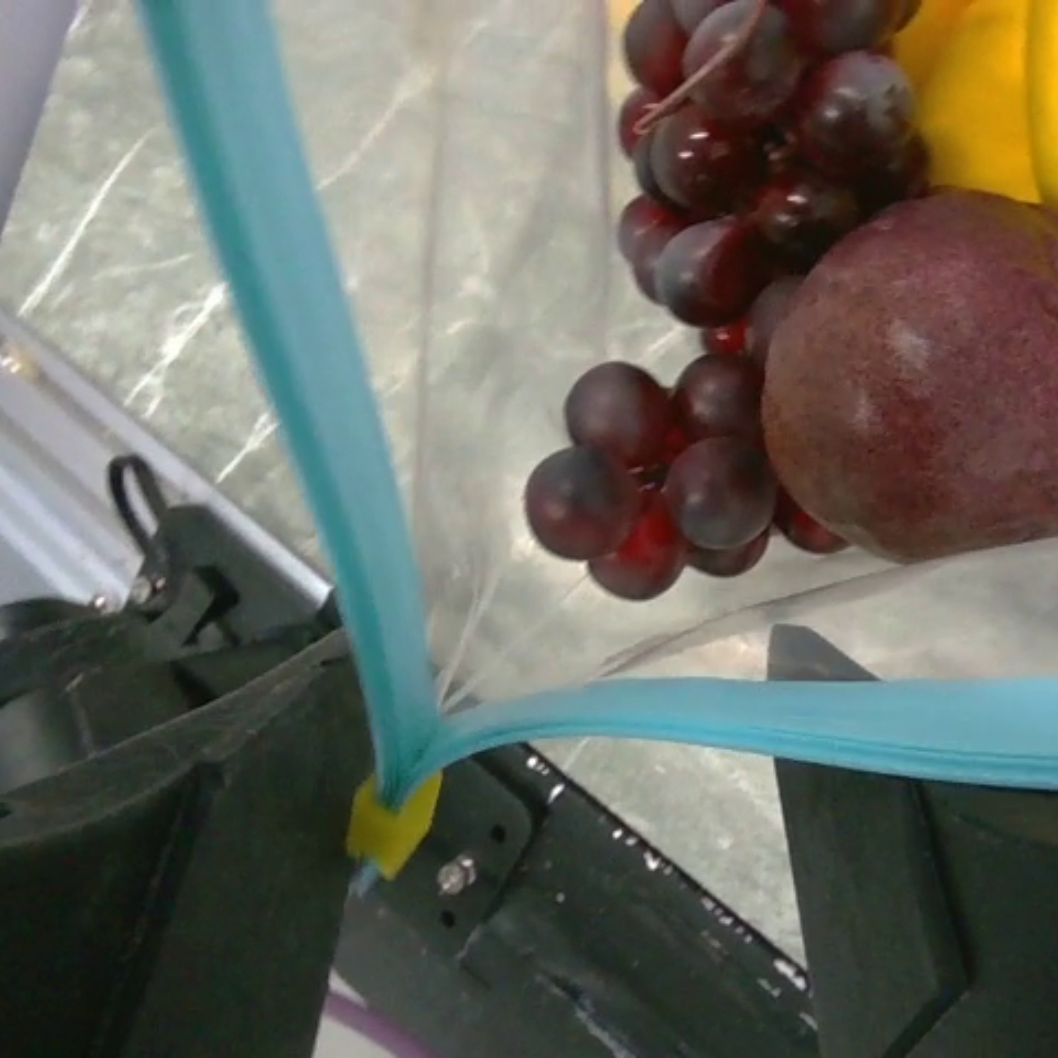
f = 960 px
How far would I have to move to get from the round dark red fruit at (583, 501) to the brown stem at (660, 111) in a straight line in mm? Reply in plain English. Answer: A straight line from the round dark red fruit at (583, 501) to the brown stem at (660, 111) would be 76 millimetres long.
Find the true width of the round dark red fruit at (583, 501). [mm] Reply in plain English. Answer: Side to side, the width of the round dark red fruit at (583, 501) is about 22 millimetres.
